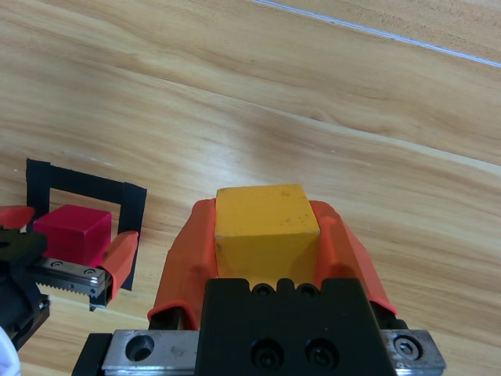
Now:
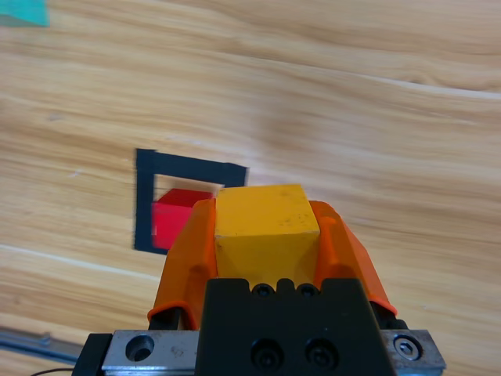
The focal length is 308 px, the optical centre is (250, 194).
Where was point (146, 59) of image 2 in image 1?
[38, 66]
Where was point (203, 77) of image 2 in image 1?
[100, 92]
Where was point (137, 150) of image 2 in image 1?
[27, 161]
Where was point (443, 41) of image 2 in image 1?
[341, 81]
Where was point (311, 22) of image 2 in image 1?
[212, 47]
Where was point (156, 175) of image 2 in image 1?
[51, 189]
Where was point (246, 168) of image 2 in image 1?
[146, 190]
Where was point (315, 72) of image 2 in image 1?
[216, 98]
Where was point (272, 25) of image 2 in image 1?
[172, 46]
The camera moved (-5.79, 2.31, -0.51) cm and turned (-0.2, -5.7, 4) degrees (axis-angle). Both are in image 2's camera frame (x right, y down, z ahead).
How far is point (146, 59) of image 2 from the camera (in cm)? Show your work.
In image 1: (38, 66)
Lens distortion: small
Corrected for the turn = (38, 66) rotated by (0.2, 5.7, -4) degrees = (72, 86)
Shift in x = 72 - 146 = -74 px
Pixels from centre = 72 - 250 = -178 px
Depth = (focal length * move right - pixels from centre * move ahead) / shift = (308 * (-5.79) - (-178) * (-0.51)) / (-74) = (-1783.32 - 90.78) / (-74) = -1874.1 / (-74) = 25.3 cm
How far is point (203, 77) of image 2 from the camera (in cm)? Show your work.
In image 1: (100, 92)
Lens distortion: small
Corrected for the turn = (100, 92) rotated by (0.2, 5.7, -4) degrees = (130, 104)
Shift in x = 130 - 203 = -73 px
Pixels from centre = 130 - 250 = -120 px
Depth = (focal length * move right - pixels from centre * move ahead) / shift = (308 * (-5.79) - (-120) * (-0.51)) / (-73) = (-1783.32 - 61.2) / (-73) = -1844.52 / (-73) = 25.3 cm
